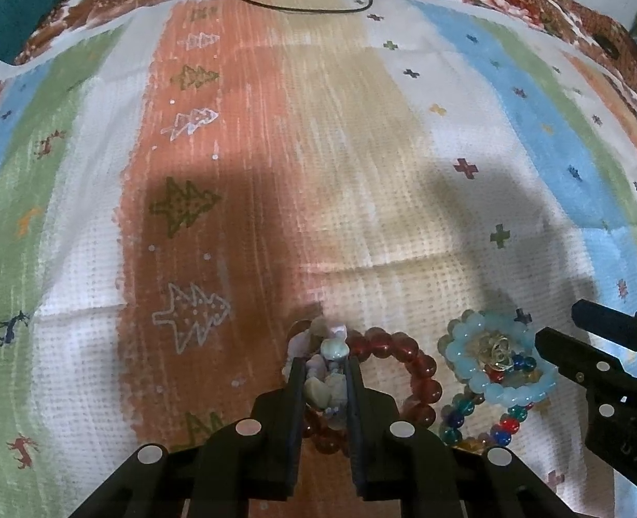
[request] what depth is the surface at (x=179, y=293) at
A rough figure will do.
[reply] 15 centimetres.
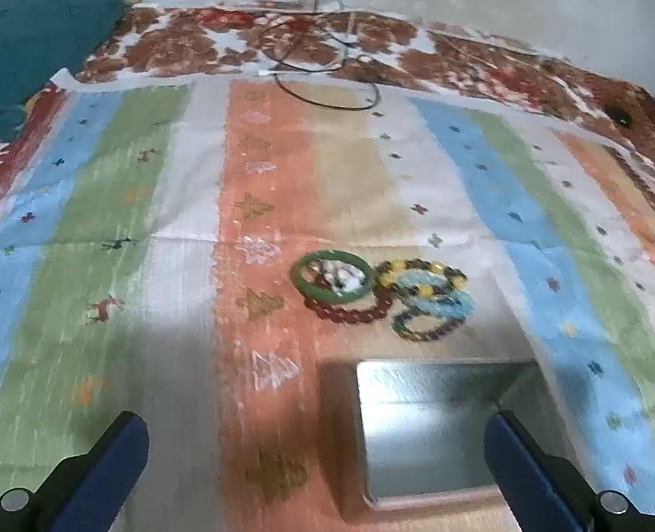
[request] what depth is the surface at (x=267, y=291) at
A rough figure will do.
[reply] 35 centimetres.
